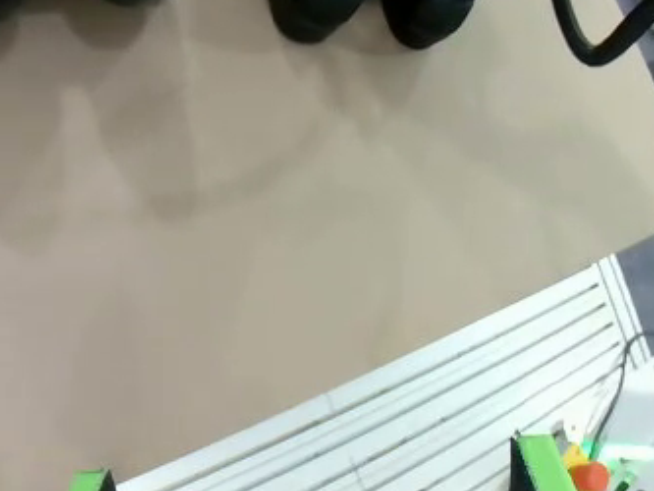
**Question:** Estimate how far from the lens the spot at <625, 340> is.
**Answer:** 97.2 centimetres

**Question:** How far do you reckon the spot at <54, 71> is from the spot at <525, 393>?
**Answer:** 65.4 centimetres

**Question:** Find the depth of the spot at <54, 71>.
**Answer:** 52.8 centimetres

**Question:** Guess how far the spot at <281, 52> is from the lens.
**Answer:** 63.9 centimetres

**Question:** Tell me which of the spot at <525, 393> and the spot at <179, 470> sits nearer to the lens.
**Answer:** The spot at <179, 470>

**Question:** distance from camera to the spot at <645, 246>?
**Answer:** 232.0 centimetres

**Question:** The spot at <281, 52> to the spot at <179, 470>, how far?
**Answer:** 40.1 centimetres

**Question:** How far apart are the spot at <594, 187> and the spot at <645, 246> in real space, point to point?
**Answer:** 170.6 centimetres

